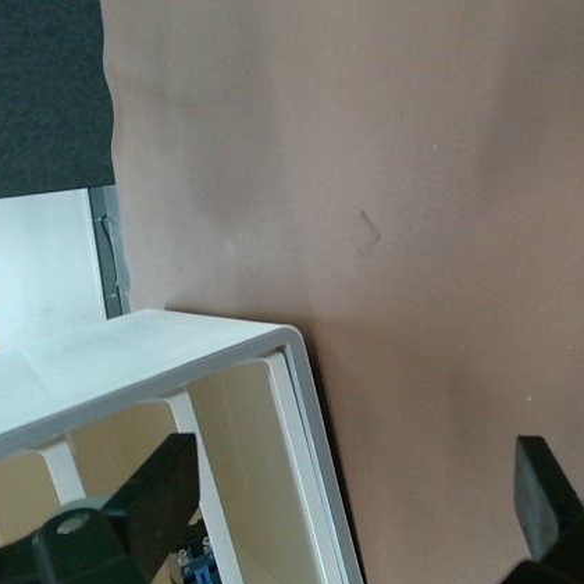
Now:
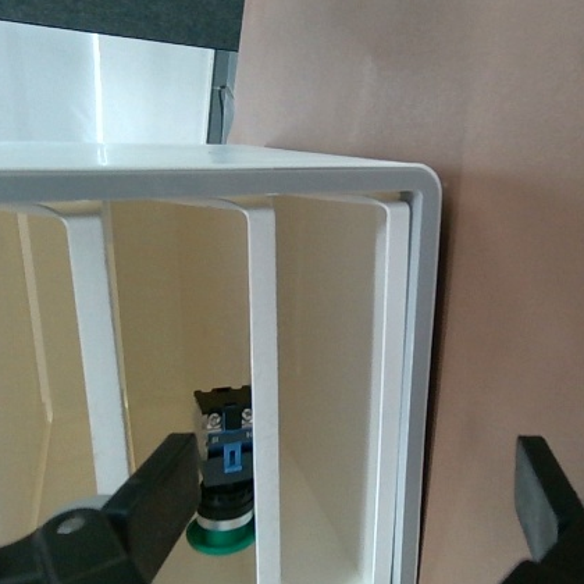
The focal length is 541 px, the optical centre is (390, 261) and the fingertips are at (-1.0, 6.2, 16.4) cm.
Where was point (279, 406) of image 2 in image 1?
[227, 526]
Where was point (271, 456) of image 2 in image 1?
[233, 567]
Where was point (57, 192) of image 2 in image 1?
[39, 436]
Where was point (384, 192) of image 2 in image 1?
[264, 351]
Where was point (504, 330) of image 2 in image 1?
[368, 421]
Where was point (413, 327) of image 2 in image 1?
[311, 435]
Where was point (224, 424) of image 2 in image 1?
[190, 555]
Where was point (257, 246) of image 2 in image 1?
[182, 419]
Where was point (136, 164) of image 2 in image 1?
[84, 395]
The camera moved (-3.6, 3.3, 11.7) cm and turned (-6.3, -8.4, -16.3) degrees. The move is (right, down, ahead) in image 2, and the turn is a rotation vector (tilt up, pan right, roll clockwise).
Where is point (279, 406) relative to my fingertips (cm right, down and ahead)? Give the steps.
Same point in image 1: (227, 526)
Lens distortion: small
With the camera's turn undone = (227, 526) rotated by (6.3, 8.4, 16.3) degrees = (261, 407)
Shift in x = 261 − 279 = -18 px
Pixels from centre = 261 − 390 = -129 px
Depth = (focal length × move right − pixels from centre × move ahead) / shift = (541 × (-3.6) − (-129) × 11.7) / (-18) = (-1947.6 − (-1509.3)) / (-18) = -438.3 / (-18) = 24.4 cm
Right of the camera = (x − centre x) × depth / focal length = (279 − 390) × 24.4 / 541 = -5.0 cm
Down from the camera = (y − centre y) × depth / focal length = (406 − 261) × 24.4 / 541 = 6.5 cm
Offset = (right, down, depth) − fingertips = (-5.0, 6.5, 24.4) − (-1.0, 6.2, 16.4) = (-4.0, 0.3, 8.0) cm
Between the fingers? no
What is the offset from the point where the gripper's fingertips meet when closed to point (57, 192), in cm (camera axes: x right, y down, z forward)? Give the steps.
Same point in image 1: (39, 436)
Lens distortion: small
With the camera's turn undone = (39, 436) rotated by (6.3, 8.4, 16.3) degrees = (124, 278)
Shift in y = 278 − 192 = 86 px
Pixels from centre = 278 − 261 = 17 px
Depth = (focal length × move down − pixels from centre × move ahead) / shift = (541 × 3.3 − 17 × 11.7) / 86 = (1785.3 − 198.9) / 86 = 1586.4 / 86 = 18.4 cm
Right of the camera = (x − centre x) × depth / focal length = (57 − 390) × 18.4 / 541 = -11.3 cm
Down from the camera = (y − centre y) × depth / focal length = (192 − 261) × 18.4 / 541 = -2.3 cm
Offset = (right, down, depth) − fingertips = (-11.3, -2.3, 18.4) − (-1.0, 6.2, 16.4) = (-10.3, -8.5, 2.0) cm
Between the fingers? no
